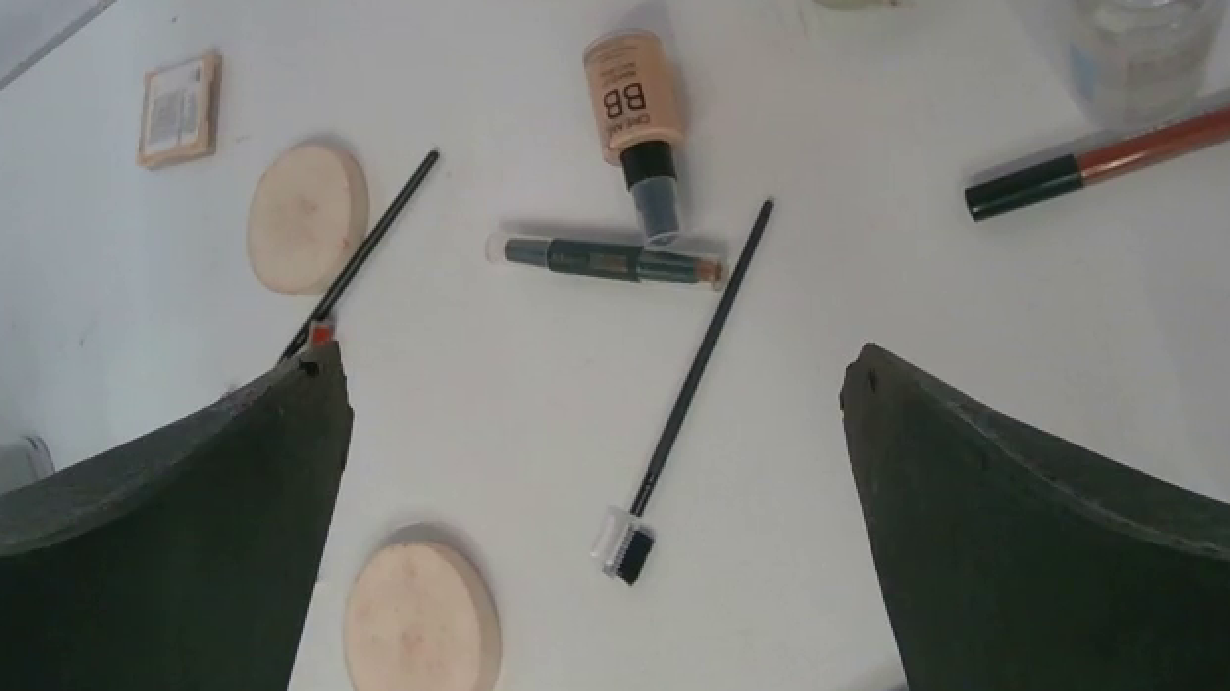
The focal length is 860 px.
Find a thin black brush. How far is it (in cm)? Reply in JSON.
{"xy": [624, 539], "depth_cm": 36.9}
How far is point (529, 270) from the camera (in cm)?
42.0
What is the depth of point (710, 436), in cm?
36.0
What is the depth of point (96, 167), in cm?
63.4
